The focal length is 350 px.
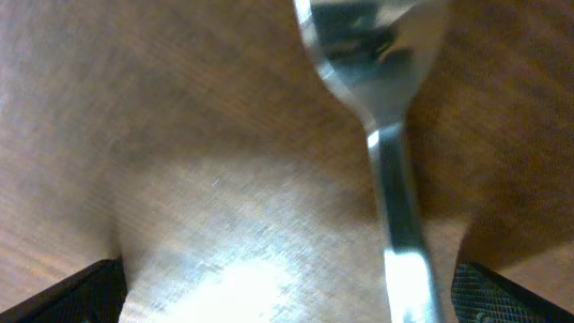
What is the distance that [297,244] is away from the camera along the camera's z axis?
95 millimetres

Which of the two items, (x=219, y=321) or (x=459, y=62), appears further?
(x=219, y=321)

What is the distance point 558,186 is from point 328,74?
6.8cm

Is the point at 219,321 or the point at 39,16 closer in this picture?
the point at 39,16

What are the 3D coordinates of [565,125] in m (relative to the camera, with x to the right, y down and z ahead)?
(0.070, -0.009, 0.086)

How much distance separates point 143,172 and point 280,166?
0.035m

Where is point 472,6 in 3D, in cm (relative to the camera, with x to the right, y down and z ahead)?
(4.2, -3.5, 7.7)

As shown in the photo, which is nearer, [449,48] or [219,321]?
[449,48]

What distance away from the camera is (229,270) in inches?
3.85

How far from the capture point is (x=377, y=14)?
7.6cm

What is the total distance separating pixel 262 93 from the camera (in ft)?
0.273

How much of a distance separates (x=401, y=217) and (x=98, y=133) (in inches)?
3.17

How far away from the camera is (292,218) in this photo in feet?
0.305

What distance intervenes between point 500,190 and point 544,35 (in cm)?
3.9

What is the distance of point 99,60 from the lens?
0.081 meters

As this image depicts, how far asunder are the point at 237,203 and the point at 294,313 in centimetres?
3.8

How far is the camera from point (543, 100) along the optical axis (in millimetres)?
84

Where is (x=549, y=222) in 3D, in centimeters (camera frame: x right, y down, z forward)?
(7.1, 1.7, 9.4)

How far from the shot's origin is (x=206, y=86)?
3.25 inches

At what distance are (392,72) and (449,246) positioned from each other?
51 mm

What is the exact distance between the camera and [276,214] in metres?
0.093
